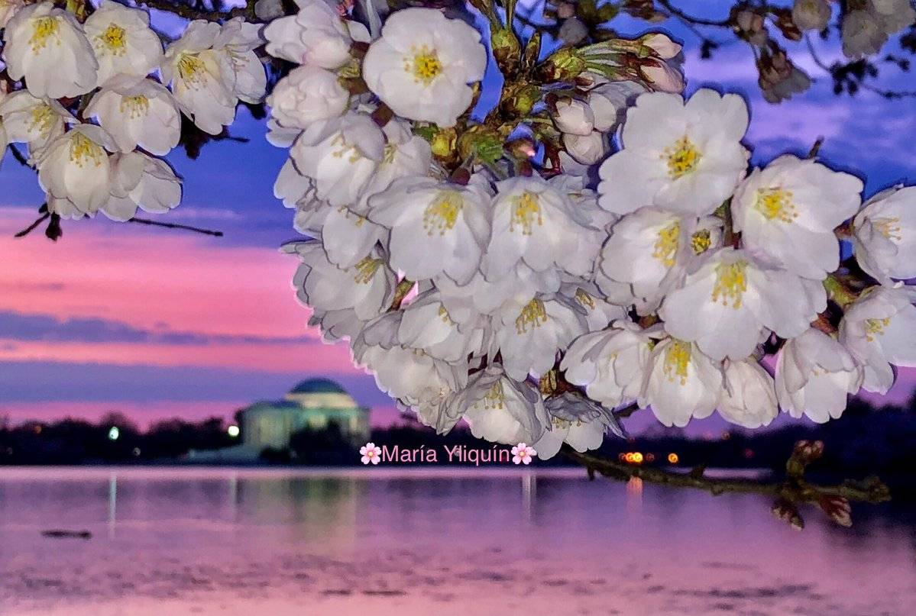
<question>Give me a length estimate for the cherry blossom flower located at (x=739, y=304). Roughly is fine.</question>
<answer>about 3 cm</answer>
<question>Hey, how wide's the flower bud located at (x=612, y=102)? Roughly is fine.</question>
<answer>about 1 cm</answer>
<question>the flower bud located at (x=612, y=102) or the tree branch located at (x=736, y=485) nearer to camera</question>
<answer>the flower bud</answer>
